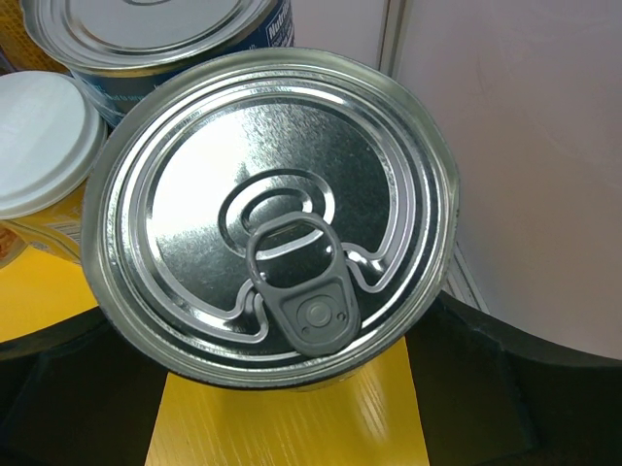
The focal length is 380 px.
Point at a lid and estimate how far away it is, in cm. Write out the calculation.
Position in the image: (270, 204)
Endpoints: (85, 206), (453, 230)
Apparent span = sqrt((453 - 85)**2 + (230 - 206)**2) = 369 px
True span ~ 7.9 cm
Depth = focal length * true span / apparent span = 380 * 7.9 / 369 = 8.1 cm
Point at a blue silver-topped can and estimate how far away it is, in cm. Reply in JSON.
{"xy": [121, 48], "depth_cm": 10.9}
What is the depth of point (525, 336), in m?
0.086
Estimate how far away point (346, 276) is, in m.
0.076
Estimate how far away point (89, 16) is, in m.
0.116
